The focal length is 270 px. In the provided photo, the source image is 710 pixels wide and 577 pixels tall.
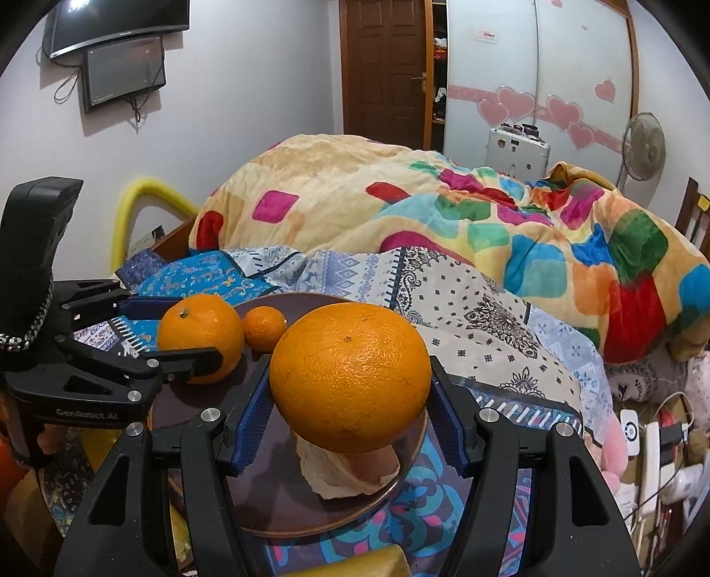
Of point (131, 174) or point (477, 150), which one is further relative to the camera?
point (477, 150)

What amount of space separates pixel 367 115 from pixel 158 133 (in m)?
1.931

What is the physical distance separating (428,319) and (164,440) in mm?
284

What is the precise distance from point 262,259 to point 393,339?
0.364 meters

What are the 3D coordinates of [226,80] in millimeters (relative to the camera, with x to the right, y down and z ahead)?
(-691, -1233, 1108)

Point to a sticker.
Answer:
(487, 36)

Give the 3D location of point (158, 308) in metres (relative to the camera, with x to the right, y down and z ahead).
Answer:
(-0.144, 0.010, 0.174)

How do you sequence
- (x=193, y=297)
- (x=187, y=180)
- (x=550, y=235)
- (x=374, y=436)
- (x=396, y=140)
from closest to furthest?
(x=374, y=436) → (x=193, y=297) → (x=550, y=235) → (x=187, y=180) → (x=396, y=140)

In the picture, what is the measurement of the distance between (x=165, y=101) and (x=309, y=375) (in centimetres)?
147.9

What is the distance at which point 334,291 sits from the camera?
384mm

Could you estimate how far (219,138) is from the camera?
4.139 feet

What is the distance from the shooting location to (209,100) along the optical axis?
1.075 metres

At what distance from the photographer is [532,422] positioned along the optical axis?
5.92 inches

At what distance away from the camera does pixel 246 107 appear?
4.401ft

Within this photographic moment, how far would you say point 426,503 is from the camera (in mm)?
122

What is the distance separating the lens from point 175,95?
0.873 metres

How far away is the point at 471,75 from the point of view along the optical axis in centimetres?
122.4

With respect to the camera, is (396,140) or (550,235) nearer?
(550,235)
